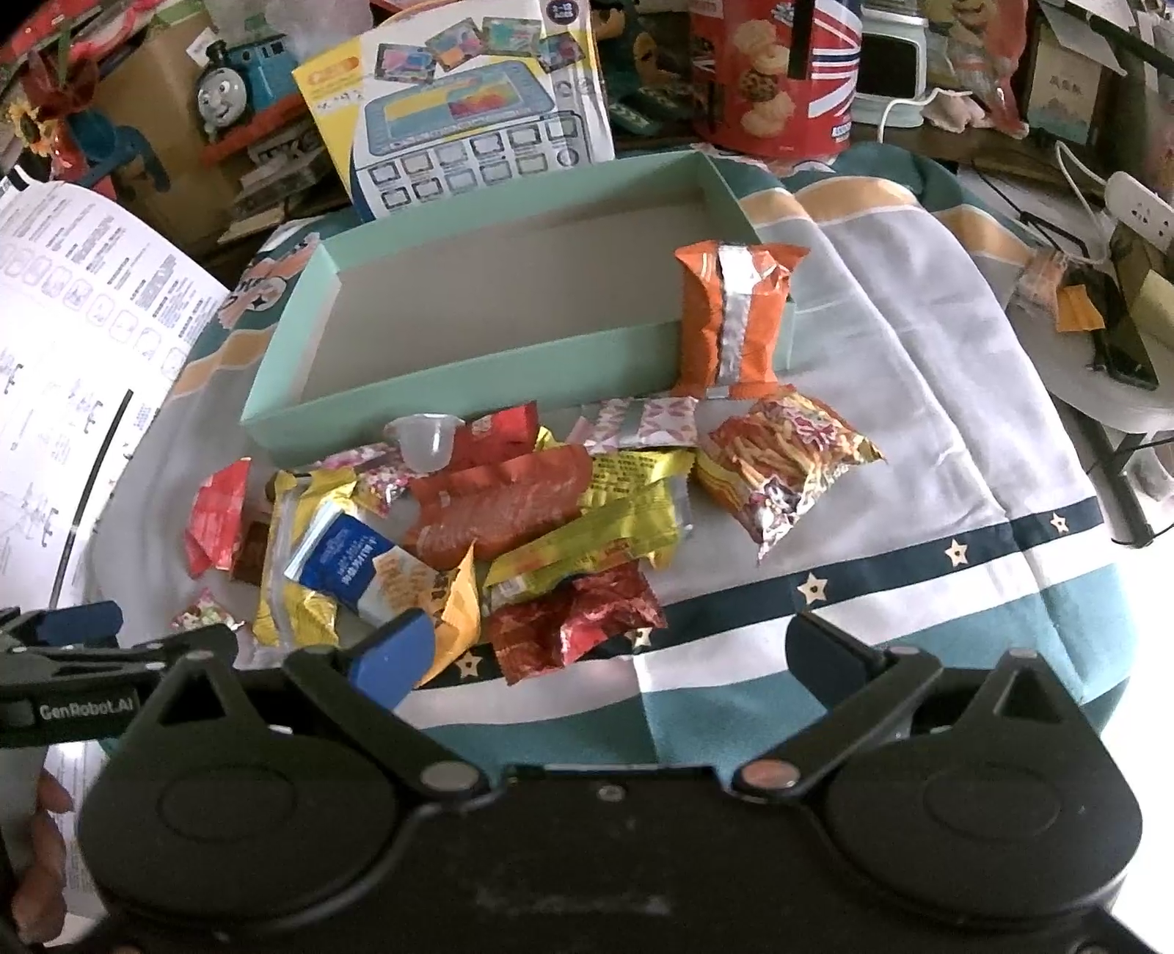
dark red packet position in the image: [573, 616]
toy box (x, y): [469, 110]
